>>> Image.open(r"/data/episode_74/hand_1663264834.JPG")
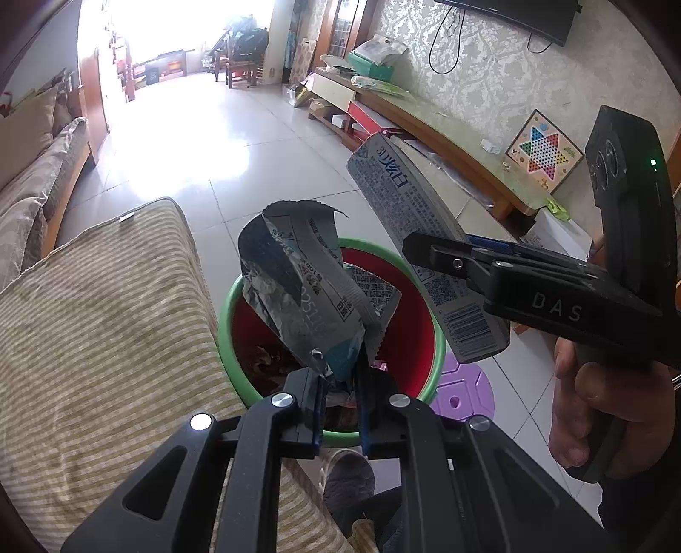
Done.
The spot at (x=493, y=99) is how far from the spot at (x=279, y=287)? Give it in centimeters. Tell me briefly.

The distance is about 140.9 centimeters.

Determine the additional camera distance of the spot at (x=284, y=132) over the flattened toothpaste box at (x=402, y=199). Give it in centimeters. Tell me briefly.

Close to 124.5 centimeters.

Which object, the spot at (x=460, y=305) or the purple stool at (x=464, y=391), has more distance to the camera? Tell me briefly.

The purple stool at (x=464, y=391) is the farther one.

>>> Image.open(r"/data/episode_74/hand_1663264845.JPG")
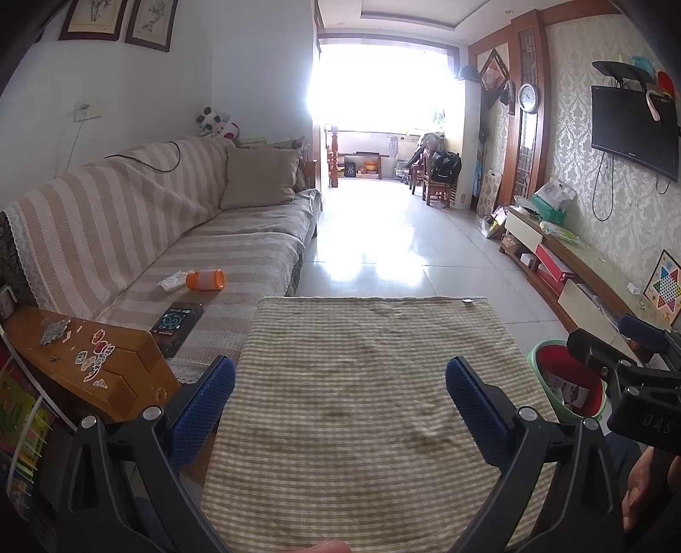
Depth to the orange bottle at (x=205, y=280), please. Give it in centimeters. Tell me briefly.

The depth is 66.6 centimeters.

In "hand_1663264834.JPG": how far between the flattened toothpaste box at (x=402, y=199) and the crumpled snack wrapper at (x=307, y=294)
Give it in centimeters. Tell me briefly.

It's about 8.5 centimeters.

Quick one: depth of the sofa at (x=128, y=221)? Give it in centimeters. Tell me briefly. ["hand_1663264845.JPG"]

Looks like 67.8 centimeters.

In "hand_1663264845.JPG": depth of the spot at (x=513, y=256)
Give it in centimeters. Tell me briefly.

Maybe 167.8 centimeters.

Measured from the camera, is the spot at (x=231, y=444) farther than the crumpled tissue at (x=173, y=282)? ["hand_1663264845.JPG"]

Nope.

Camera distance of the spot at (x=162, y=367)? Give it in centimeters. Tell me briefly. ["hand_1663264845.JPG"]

About 27.9 centimeters.

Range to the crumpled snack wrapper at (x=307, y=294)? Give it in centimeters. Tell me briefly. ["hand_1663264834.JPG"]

Estimated at 8.9 centimeters.

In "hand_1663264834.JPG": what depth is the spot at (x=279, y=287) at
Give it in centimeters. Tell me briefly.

Looks like 9.2 centimeters.

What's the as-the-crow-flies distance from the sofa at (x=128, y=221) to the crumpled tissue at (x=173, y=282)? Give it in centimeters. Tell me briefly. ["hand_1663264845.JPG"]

It comes to 30.9 centimeters.

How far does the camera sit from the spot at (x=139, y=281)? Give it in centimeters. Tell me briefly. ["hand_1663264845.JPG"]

The camera is 73.6 centimeters from the spot at (x=139, y=281).

